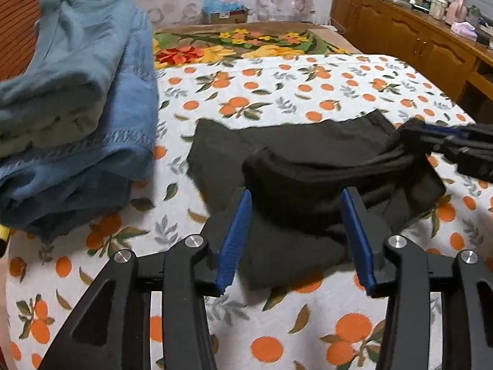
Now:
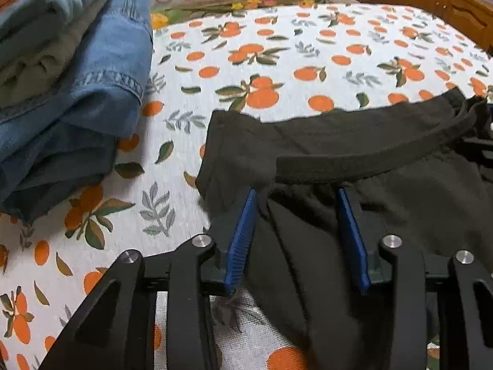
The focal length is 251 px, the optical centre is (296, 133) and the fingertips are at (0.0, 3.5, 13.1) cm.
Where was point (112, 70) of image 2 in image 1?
[133, 130]
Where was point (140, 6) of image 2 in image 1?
[148, 64]
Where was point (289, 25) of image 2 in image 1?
[271, 79]
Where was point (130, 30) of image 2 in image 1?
[143, 91]
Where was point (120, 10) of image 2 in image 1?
[133, 68]
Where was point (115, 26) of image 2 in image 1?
[131, 88]
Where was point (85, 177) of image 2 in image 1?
[104, 207]
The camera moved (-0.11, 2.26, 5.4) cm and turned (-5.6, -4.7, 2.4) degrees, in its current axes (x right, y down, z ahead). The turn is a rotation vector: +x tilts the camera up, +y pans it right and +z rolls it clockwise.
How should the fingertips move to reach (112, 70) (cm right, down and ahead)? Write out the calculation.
Match in image 1: (133, 130)
Lens distortion: too large to triangulate
Depth by eye ~ 11.2 cm
Right of the camera ~ -10.6 cm
Down from the camera ~ -3.6 cm
From the fingertips = (right, down, depth) - fingertips = (-10.6, -3.6, 11.2) - (0.0, 3.5, 13.1) = (-10.6, -7.1, -1.9) cm
Between the fingers? no
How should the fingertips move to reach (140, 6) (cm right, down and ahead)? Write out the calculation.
Match in image 1: (148, 64)
Lens distortion: too large to triangulate
Depth by eye ~ 16.2 cm
Right of the camera ~ -13.2 cm
Down from the camera ~ -10.8 cm
From the fingertips = (right, down, depth) - fingertips = (-13.2, -10.8, 16.2) - (0.0, 3.5, 13.1) = (-13.2, -14.3, 3.1) cm
Between the fingers? no
